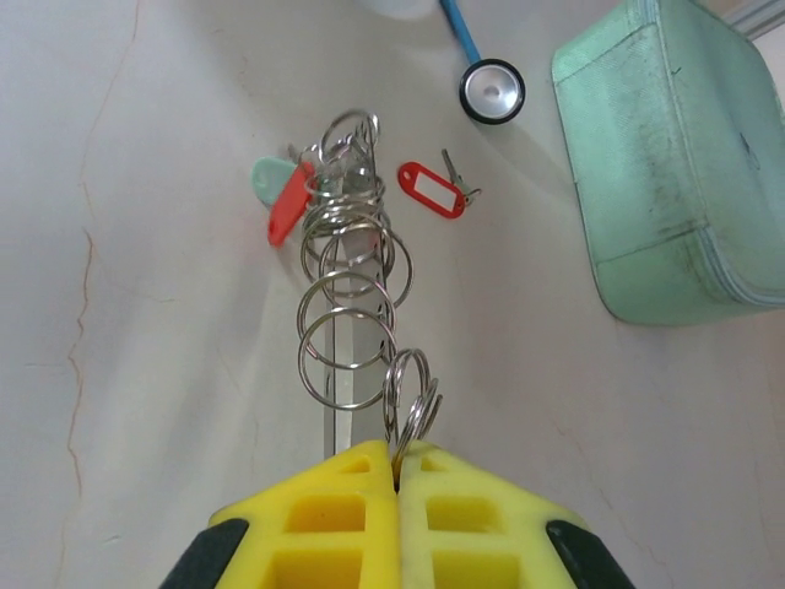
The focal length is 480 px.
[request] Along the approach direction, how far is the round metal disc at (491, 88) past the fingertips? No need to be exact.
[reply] approx. 29 cm
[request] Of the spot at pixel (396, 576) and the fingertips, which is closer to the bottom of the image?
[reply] the spot at pixel (396, 576)
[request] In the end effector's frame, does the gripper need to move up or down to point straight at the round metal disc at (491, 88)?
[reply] up
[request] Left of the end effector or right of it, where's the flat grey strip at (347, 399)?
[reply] left
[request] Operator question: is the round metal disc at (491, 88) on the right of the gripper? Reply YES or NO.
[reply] YES
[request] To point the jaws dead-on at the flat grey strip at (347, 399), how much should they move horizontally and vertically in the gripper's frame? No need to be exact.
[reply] left: 2 cm; down: 8 cm
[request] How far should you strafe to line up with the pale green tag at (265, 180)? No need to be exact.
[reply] left: 6 cm
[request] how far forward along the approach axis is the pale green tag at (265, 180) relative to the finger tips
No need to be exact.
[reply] approx. 16 cm
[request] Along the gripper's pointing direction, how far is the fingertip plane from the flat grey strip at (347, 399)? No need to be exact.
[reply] approx. 12 cm
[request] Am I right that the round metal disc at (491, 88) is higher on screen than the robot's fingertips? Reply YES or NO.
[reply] YES
